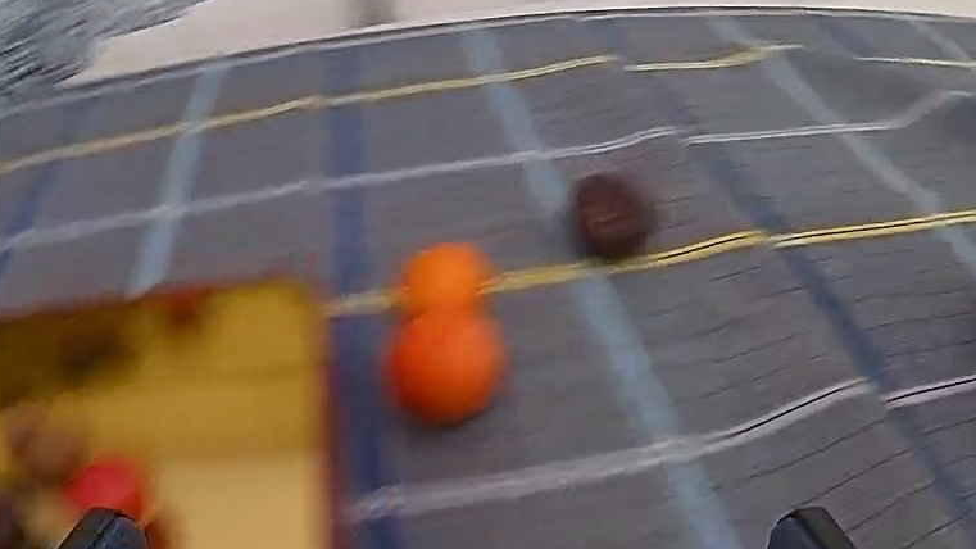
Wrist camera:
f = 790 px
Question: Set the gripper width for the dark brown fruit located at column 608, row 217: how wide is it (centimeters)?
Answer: 4 centimeters

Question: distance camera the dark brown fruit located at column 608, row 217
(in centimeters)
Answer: 34 centimeters

